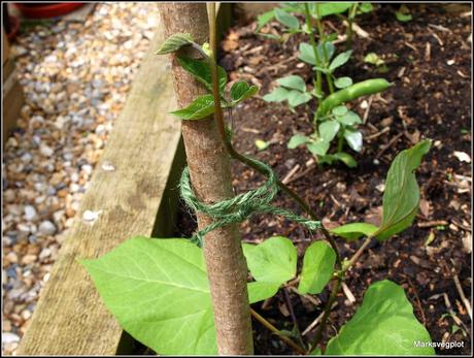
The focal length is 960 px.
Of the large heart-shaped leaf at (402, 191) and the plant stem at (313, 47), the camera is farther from the plant stem.
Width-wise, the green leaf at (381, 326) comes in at 2.3 inches.
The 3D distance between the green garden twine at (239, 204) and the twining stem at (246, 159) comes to 1.1 inches.
